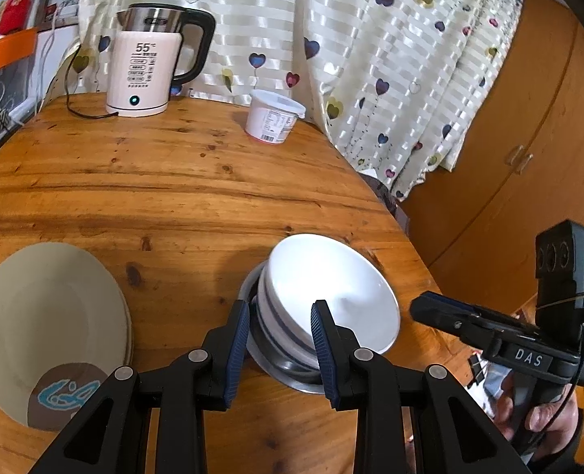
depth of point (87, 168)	250 millimetres
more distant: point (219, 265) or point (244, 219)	point (244, 219)
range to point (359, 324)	170 millimetres
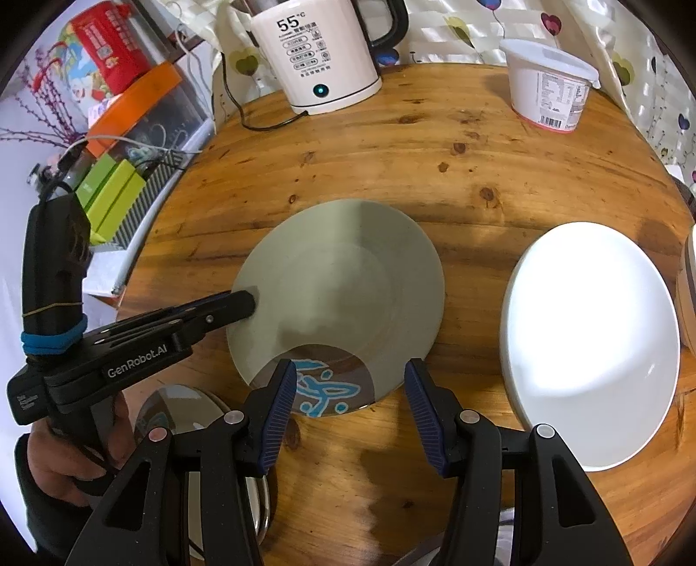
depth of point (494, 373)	134 millimetres
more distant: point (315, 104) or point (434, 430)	point (315, 104)
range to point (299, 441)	152 millimetres
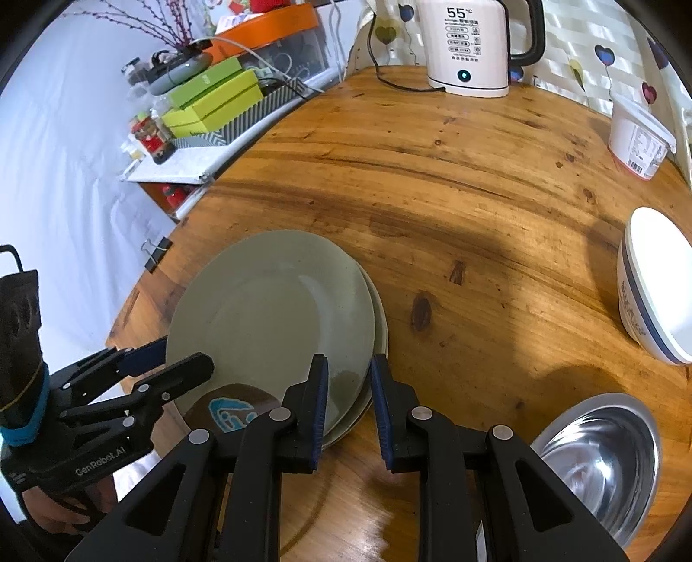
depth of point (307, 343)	148 millimetres
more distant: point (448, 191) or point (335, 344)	point (448, 191)
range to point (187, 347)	165 millimetres
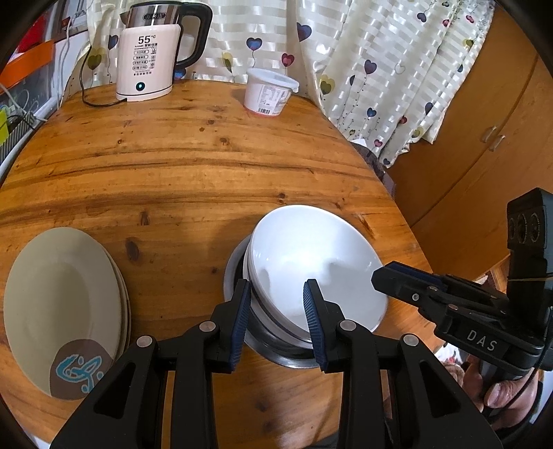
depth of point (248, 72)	349 millimetres
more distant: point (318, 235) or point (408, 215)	point (408, 215)
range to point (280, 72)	551 millimetres
